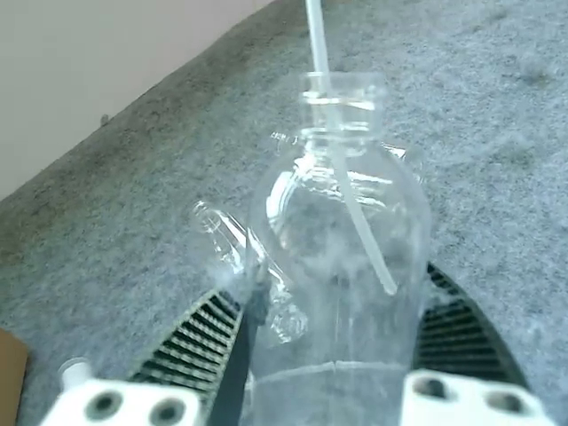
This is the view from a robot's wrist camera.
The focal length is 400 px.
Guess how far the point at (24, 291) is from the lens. 29.9 cm
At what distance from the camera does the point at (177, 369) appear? 8.9 cm
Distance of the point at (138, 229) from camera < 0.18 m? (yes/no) no
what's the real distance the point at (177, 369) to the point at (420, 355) 5.4 cm
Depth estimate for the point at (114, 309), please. 26.1 cm
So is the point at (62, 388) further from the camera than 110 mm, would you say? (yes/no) yes
